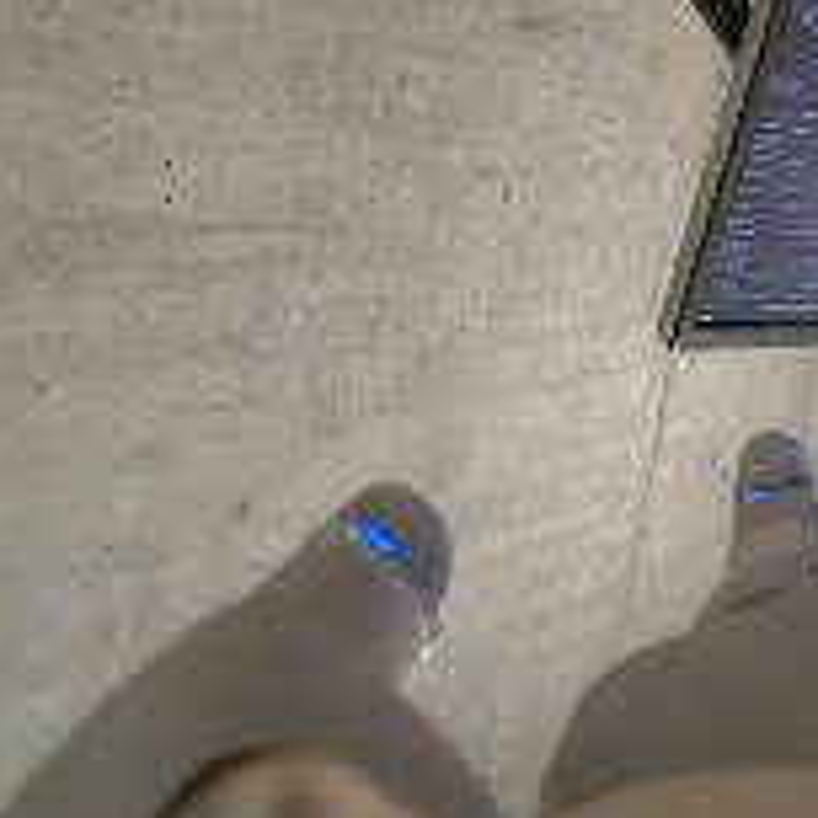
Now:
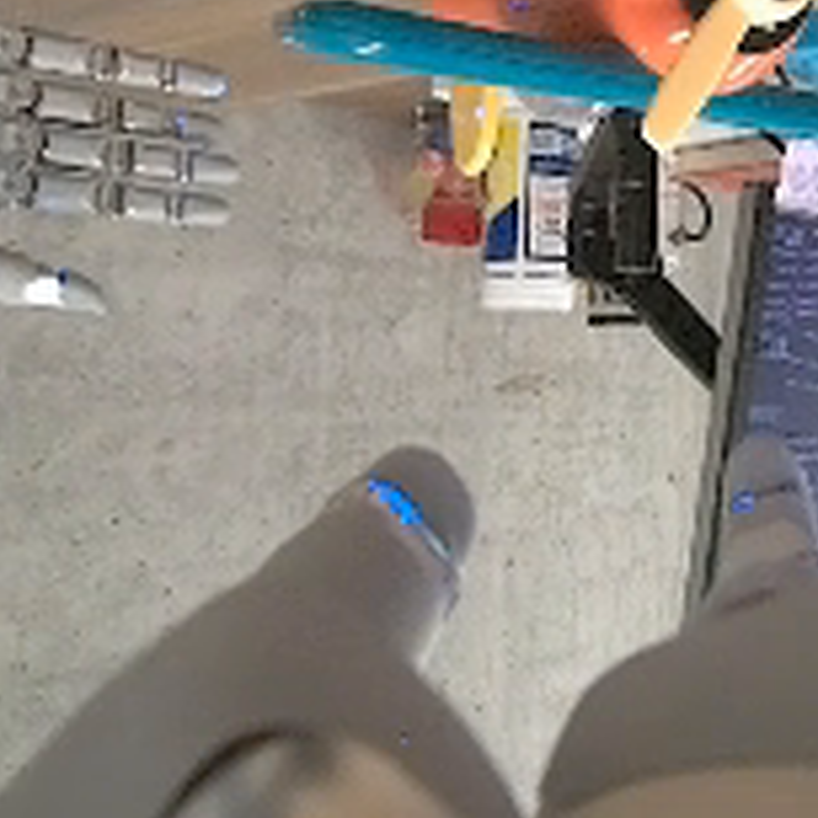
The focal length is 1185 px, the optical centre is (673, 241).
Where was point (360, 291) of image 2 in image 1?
out of view
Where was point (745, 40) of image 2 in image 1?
out of view
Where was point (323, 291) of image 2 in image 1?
out of view
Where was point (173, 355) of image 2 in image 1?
out of view
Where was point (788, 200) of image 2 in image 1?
out of view
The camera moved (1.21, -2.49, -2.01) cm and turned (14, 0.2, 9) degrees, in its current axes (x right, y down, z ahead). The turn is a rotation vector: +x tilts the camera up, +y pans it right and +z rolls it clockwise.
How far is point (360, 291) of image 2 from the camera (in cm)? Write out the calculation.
Same point in image 1: out of view, so can't triangulate
Depth ≈ 141.9 cm
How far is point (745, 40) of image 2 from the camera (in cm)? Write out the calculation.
Same point in image 1: out of view, so can't triangulate
Depth ≈ 37.3 cm
